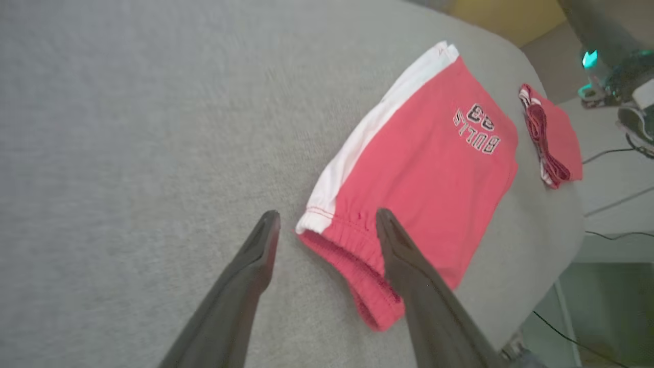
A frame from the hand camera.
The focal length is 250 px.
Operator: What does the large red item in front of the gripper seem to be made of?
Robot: It seems to be made of soft fabric.
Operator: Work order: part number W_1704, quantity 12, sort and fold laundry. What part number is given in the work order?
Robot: W_1704
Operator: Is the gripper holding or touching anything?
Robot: Its fingers are open and not gripping anything, though one finger overlaps the edge of the red cloth in view and may be touching it.
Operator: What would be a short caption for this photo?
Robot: Gripper over clothing on a table
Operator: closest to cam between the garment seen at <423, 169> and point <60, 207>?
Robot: Point <60, 207>
